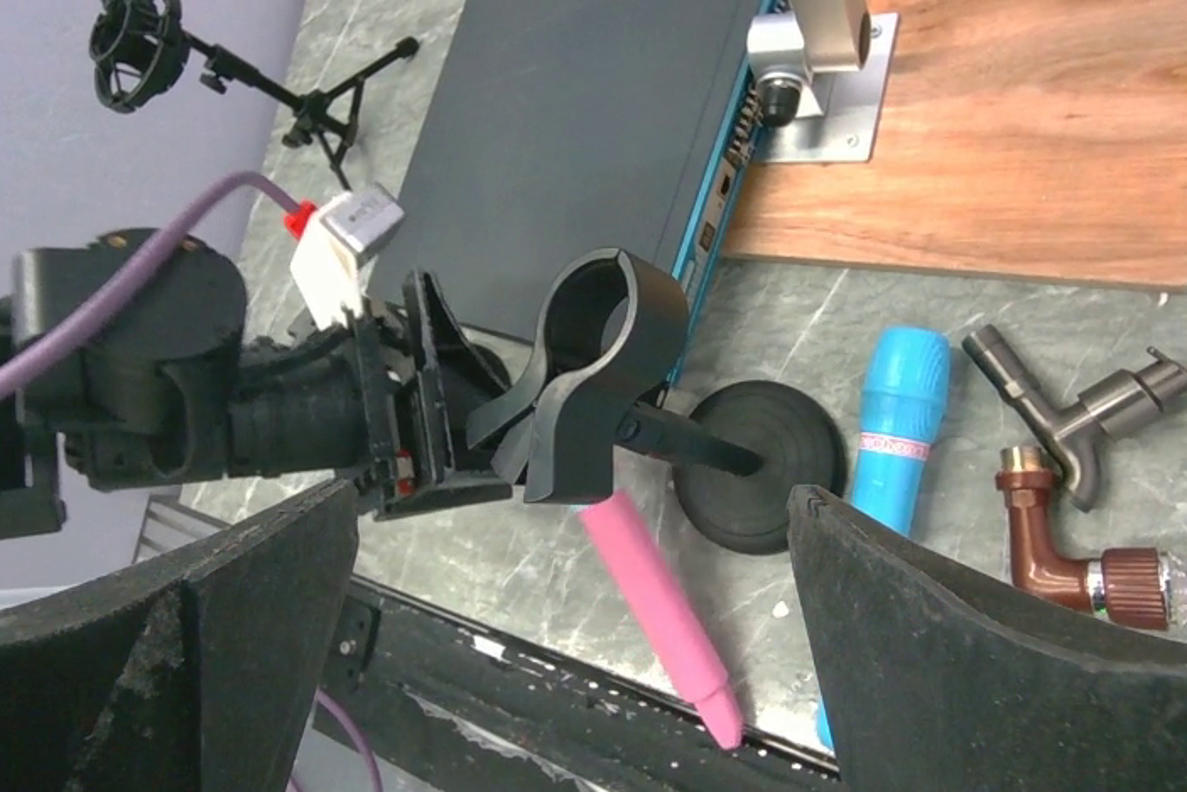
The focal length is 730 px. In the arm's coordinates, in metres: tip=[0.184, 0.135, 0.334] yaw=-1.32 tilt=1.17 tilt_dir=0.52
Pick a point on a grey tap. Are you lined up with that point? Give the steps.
Grey tap: pixel (1116, 402)
Spot straight below the gripper: (895, 538)
Gap right in the image ≈ 0.113 m
Gap up in the image ≈ 0.062 m
Image right, in the arm's axes = (cos(yaw), sin(yaw)) = (cos(-1.32), sin(-1.32)) = (0.248, -0.969)
Image up, in the arm's axes = (-sin(yaw), cos(yaw)) = (0.969, 0.248)
Move = gap right × image right + gap up × image up = 0.113 × (0.248, -0.969) + 0.062 × (0.969, 0.248) = (0.088, -0.094) m
Goal = tip + move = (0.184, 0.135) + (0.088, -0.094) = (0.272, 0.041) m
Length of the move = √(0.088² + (-0.094)²) = 0.129 m
Lined up (within 0.02 m)? 0.129 ≥ 0.02, so no
